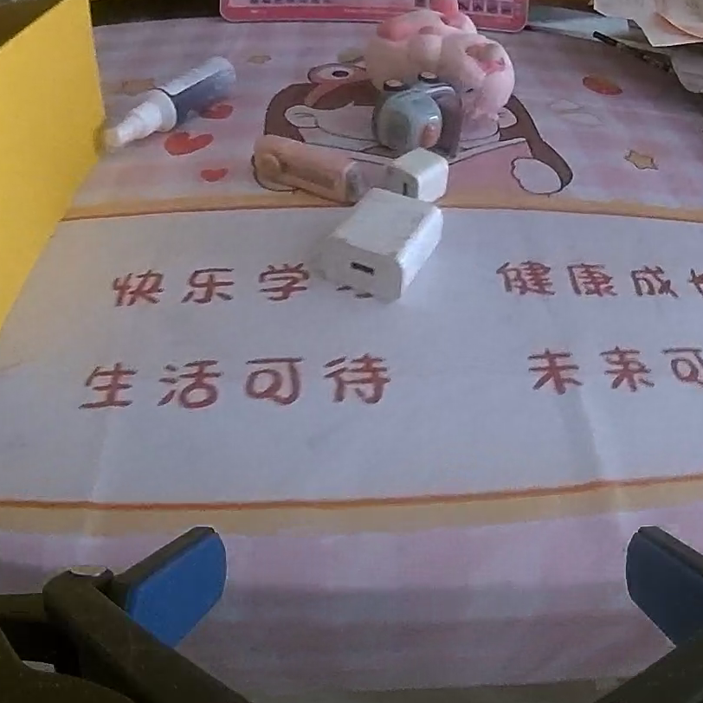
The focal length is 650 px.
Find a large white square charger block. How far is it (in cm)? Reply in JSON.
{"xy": [383, 242], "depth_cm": 29.9}
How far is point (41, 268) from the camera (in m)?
0.31
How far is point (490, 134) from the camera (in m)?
0.44
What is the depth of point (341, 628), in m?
0.22
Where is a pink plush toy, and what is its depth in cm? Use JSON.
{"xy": [436, 40], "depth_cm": 40.0}
